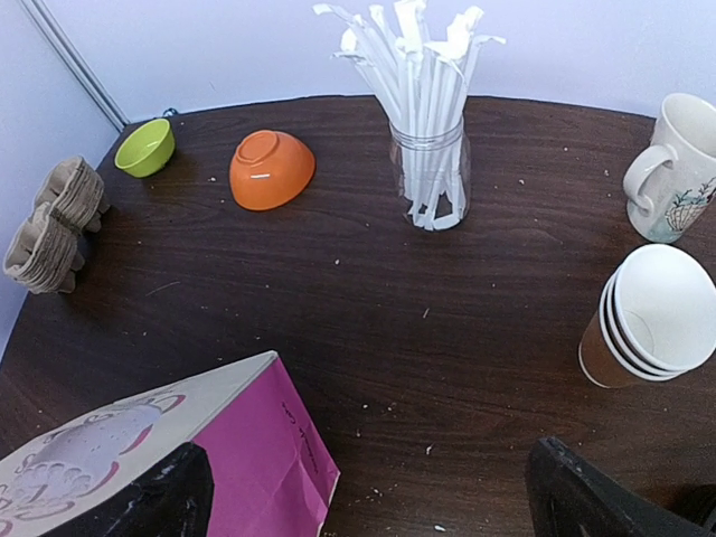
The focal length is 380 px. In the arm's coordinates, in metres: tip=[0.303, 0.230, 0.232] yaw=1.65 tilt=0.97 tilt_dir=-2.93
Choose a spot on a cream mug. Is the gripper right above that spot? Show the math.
Cream mug: pixel (669, 181)
Where the gripper would land: (423, 470)
Error right in the picture ≈ 0.253 m
Error up in the picture ≈ 0.192 m
Picture right, in the arm's axes = (cos(yaw), sin(yaw)) = (cos(1.65), sin(1.65)) = (-0.079, 0.997)
Picture up, in the arm's axes = (-sin(yaw), cos(yaw)) = (-0.997, -0.079)
Move = error right · picture right + error up · picture up = 0.253 · (-0.079, 0.997) + 0.192 · (-0.997, -0.079) = (-0.211, 0.237) m
Target = tip + move = (0.303, 0.230) + (-0.211, 0.237) = (0.092, 0.467) m
Length of the move = √((-0.211)² + 0.237²) = 0.317 m
Lined up (within 0.02 m)? 0.317 ≥ 0.02, so no
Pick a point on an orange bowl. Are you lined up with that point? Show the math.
Orange bowl: pixel (272, 170)
Where the gripper would land: (423, 470)
Error right in the picture ≈ -0.144 m
Error up in the picture ≈ 0.320 m
Picture right, in the arm's axes = (cos(yaw), sin(yaw)) = (cos(1.65), sin(1.65)) = (-0.079, 0.997)
Picture up, in the arm's axes = (-sin(yaw), cos(yaw)) = (-0.997, -0.079)
Move = error right · picture right + error up · picture up = -0.144 · (-0.079, 0.997) + 0.320 · (-0.997, -0.079) = (-0.308, -0.169) m
Target = tip + move = (0.303, 0.230) + (-0.308, -0.169) = (-0.005, 0.061) m
Length of the move = √((-0.308)² + (-0.169)²) = 0.351 m
Lined up (within 0.02 m)? 0.351 ≥ 0.02, so no
